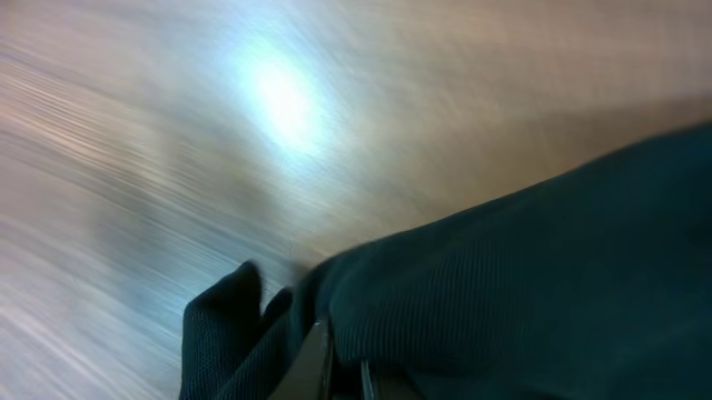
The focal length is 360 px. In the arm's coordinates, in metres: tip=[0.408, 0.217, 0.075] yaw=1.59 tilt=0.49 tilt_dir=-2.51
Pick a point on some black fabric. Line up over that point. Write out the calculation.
Black fabric: at (535, 299)
Going straight down, the gripper lands at: (403, 265)
Gap right in the image ~ 0.055 m
Gap up in the image ~ -0.005 m
Image right, in the arm's axes = (cos(yaw), sin(yaw)) = (cos(1.59), sin(1.59)) = (-0.019, 1.000)
Image up, in the arm's axes = (-sin(yaw), cos(yaw)) = (-1.000, -0.019)
Move = gap right * image right + gap up * image up = 0.055 * (-0.019, 1.000) + (-0.005) * (-1.000, -0.019) = (0.004, 0.055) m
New position = tip + move = (0.408, 0.217) + (0.004, 0.055) = (0.412, 0.272) m
Length of the move = sqrt(0.004**2 + 0.055**2) = 0.055 m
Lined up to begin with (within 0.02 m)? 0.055 >= 0.02, so no
